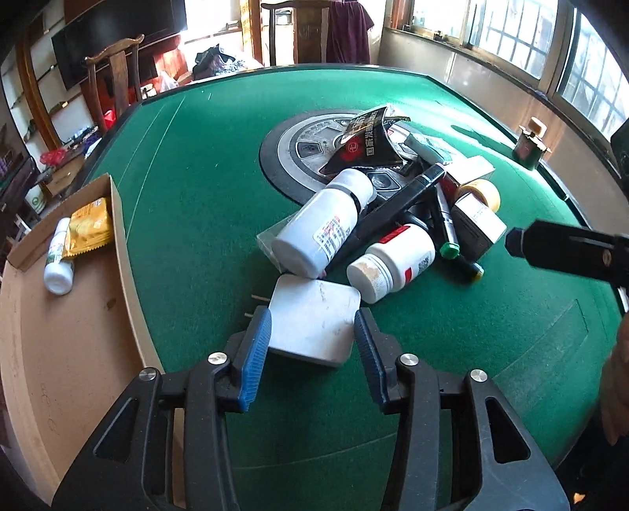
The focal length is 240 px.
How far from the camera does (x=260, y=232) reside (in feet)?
0.630

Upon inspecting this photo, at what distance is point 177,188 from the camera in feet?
0.735

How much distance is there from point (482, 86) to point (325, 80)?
1481mm

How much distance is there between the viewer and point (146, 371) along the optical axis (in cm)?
6.1

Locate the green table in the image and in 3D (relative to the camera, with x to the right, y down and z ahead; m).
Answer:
(188,165), at (-0.144, -0.108, 0.245)

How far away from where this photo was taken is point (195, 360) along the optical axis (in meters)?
0.137

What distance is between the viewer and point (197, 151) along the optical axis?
26.1 centimetres

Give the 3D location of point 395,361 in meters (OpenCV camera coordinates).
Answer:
(0.029, 0.037, 0.076)

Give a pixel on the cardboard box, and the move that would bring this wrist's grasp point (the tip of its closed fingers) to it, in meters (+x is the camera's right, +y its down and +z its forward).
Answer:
[121,251], offset (-0.157, -0.039, 0.026)

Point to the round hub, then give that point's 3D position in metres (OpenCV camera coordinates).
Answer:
(298, 149), at (-0.015, -0.122, 0.255)

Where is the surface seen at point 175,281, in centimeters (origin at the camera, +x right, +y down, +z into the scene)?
(-10.6, 1.8, 16.8)

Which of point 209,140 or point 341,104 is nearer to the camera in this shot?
point 209,140

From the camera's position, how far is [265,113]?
31.3cm

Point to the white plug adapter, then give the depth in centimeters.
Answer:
(314, 318), 13.1 centimeters

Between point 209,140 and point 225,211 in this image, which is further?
point 209,140

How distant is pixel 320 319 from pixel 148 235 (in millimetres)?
178

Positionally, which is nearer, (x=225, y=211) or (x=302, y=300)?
(x=302, y=300)

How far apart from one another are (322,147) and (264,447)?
28.0cm

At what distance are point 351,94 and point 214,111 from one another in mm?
243

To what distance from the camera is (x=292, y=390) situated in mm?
130

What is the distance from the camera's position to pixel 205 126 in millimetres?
300

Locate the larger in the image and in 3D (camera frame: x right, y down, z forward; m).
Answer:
(322,228), at (0.007, -0.017, 0.140)
